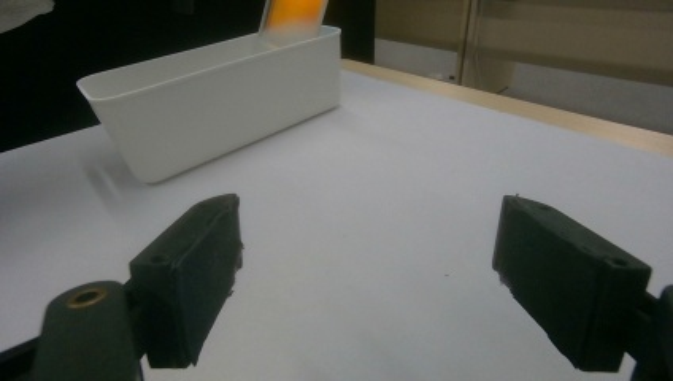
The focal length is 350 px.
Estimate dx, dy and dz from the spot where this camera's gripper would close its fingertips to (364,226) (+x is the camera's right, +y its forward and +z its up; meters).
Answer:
(0.014, 0.156, -0.019)

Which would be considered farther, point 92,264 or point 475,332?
point 92,264

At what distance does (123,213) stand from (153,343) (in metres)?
0.284

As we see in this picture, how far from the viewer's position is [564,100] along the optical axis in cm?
189.9

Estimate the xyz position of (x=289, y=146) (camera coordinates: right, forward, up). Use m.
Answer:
(-0.049, 0.375, 0.048)

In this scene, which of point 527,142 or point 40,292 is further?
point 527,142

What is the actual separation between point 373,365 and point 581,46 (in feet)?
5.300

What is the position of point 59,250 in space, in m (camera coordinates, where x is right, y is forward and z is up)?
(-0.221, 0.274, -0.047)

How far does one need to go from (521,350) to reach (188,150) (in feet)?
1.034

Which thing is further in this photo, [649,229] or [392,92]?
[392,92]

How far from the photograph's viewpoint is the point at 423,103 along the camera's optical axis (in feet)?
1.434

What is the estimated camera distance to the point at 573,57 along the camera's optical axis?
1363mm

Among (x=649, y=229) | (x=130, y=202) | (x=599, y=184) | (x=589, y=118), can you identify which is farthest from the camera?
(x=589, y=118)

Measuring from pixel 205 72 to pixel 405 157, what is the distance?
0.674 feet

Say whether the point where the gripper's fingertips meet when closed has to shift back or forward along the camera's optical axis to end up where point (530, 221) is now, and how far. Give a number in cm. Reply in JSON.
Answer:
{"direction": "back", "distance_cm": 3.0}

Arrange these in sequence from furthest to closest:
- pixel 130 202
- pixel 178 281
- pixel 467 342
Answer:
pixel 130 202 > pixel 467 342 > pixel 178 281

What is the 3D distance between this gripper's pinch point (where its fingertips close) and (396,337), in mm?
114

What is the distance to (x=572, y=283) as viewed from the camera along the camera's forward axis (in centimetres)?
7.1

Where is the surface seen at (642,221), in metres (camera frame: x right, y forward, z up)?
(0.220, 0.246, -0.022)

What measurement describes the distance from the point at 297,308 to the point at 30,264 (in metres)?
0.217

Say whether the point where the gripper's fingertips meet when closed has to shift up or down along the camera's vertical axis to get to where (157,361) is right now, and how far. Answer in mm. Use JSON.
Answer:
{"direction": "down", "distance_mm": 25}

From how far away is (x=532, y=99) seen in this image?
1964 mm

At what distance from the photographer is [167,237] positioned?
0.236ft

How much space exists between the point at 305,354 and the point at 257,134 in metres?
0.255

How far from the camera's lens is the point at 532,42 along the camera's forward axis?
1.442m

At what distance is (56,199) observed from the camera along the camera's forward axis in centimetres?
33.0

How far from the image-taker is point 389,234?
0.849ft
